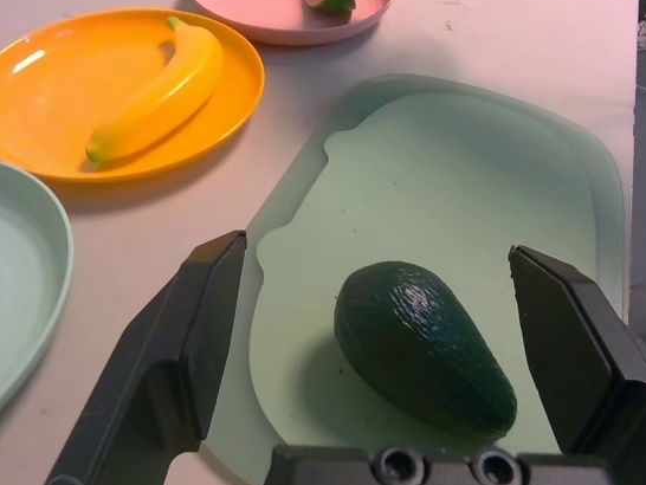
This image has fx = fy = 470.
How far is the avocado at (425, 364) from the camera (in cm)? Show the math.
True size ≈ 7.5 cm
Opposite edges: (362, 269), (473, 434)
Size in the image = √((473 − 362)² + (434 − 269)²) = 199 px
Depth = focal length × true size ÷ size in the image = 470 × 7.5 ÷ 199 = 17.7 cm
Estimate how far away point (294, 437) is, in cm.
19.2
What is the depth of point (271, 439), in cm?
19.2
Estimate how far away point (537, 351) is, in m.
0.106
